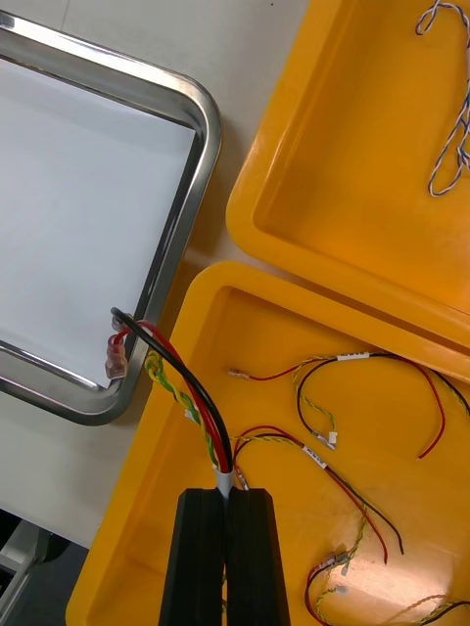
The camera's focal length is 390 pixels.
the spot at <345, 257> distance from viewpoint (inches)	10.9
the spot at <312, 605> distance to camera (inches)	12.8
the spot at <430, 150> depth estimate (inches)	10.2
nearest pick (the spot at <299, 230>, the spot at <299, 50>)	spot at <299, 50>
measured depth of the spot at <341, 28> (inches)	9.9
camera range to the spot at <26, 52> (inches)	10.7
est. distance the spot at <341, 28> to the spot at <345, 257> (inches)	5.9
real distance the spot at <299, 230> to the spot at <430, 150> (inches)	4.0
